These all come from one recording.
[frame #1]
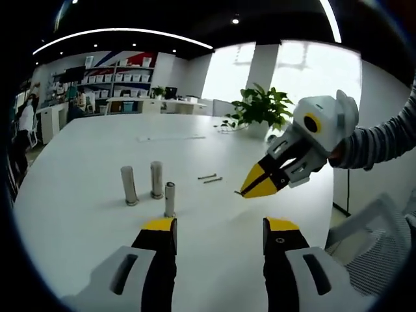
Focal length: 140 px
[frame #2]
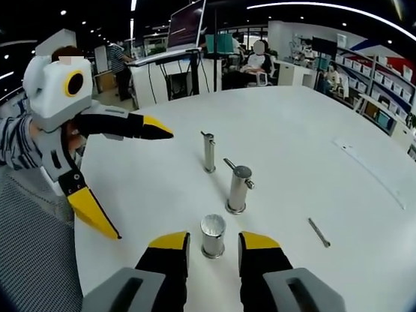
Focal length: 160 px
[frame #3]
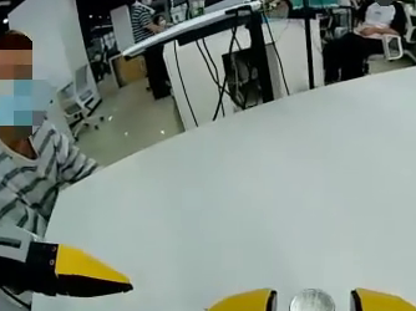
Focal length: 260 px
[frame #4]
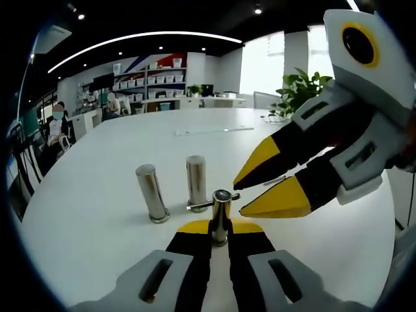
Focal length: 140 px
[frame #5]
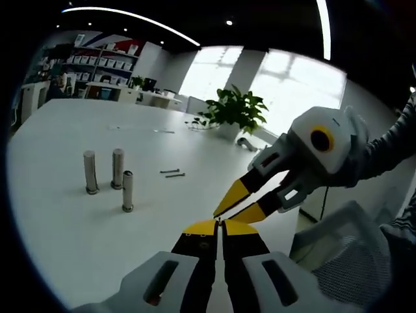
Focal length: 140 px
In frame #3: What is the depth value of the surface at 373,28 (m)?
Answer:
1.669
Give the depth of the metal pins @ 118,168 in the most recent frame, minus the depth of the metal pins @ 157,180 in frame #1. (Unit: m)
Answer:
-0.036
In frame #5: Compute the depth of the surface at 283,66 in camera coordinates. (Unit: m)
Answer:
2.147
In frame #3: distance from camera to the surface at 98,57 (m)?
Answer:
4.696
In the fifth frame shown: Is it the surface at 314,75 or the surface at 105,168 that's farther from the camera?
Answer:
surface at 314,75
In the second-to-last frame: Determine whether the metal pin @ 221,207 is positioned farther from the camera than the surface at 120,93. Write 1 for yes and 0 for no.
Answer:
0
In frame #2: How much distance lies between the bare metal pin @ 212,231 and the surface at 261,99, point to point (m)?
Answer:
0.534
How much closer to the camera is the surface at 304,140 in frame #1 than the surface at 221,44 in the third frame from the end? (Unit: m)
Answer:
1.579
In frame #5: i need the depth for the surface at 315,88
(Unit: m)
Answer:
1.826
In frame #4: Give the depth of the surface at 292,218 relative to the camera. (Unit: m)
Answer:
0.144
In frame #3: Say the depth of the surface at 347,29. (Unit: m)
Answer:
1.884
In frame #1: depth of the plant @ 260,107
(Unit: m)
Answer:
0.774
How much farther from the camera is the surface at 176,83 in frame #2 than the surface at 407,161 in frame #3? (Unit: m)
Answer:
1.944
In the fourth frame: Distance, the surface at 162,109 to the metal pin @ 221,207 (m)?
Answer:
4.770
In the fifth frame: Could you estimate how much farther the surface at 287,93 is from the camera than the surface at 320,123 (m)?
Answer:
2.098
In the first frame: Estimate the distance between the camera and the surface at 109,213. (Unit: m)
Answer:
0.155
